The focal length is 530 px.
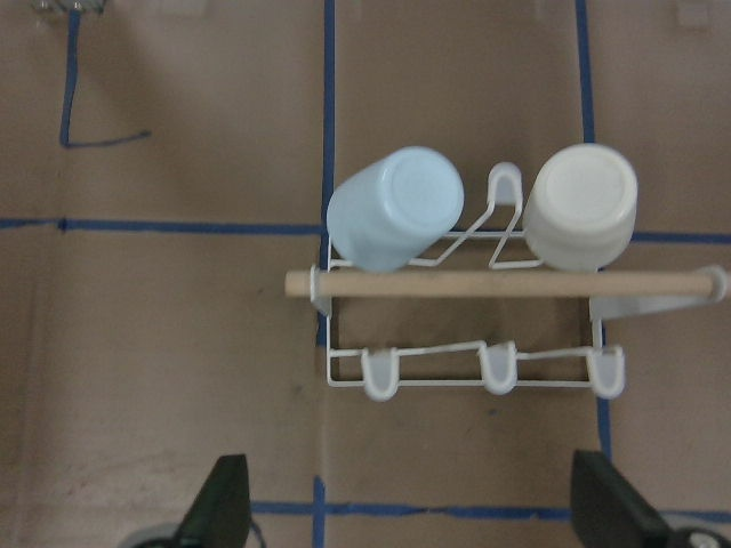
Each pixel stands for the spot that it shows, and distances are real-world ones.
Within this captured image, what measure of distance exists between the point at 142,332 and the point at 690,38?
56.7 centimetres

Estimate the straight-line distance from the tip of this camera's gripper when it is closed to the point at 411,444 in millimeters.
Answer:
299

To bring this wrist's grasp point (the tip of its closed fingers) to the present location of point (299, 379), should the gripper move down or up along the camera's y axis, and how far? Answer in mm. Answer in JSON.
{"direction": "down", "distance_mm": 33}

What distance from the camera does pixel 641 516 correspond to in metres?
0.111

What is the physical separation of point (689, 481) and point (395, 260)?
0.321 meters

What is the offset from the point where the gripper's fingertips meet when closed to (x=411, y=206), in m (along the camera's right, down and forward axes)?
(0.014, -0.097, 0.151)

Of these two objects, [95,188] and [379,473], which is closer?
[379,473]

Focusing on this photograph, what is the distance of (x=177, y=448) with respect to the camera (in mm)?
446

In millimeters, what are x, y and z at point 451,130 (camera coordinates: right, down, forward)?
(76, -130, 482)

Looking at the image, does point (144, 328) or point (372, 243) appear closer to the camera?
point (372, 243)

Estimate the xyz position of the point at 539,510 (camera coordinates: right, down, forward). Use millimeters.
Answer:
(142, 196, 438)

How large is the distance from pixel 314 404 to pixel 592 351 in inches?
9.32

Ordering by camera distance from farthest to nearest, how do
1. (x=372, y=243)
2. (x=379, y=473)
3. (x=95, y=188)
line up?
(x=95, y=188) > (x=379, y=473) > (x=372, y=243)

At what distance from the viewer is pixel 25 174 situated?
1.568 ft

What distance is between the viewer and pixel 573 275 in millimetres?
290

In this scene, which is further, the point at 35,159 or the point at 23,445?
the point at 35,159

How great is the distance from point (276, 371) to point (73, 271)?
0.201 metres

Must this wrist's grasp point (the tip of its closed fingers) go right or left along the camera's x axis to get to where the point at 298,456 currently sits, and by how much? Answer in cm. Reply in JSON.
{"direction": "left", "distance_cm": 7.0}

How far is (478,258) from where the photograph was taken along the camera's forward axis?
468 millimetres

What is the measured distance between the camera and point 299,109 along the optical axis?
0.485 metres

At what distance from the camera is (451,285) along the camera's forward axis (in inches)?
11.34

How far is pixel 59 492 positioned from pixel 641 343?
0.507 meters

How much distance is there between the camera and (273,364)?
455 mm

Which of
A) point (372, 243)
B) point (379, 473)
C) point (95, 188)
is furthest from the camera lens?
point (95, 188)

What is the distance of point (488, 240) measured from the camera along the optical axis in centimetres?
46.9

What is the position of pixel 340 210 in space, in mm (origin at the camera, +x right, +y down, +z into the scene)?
(-18, -42, 353)

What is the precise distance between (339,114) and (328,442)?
0.950 ft
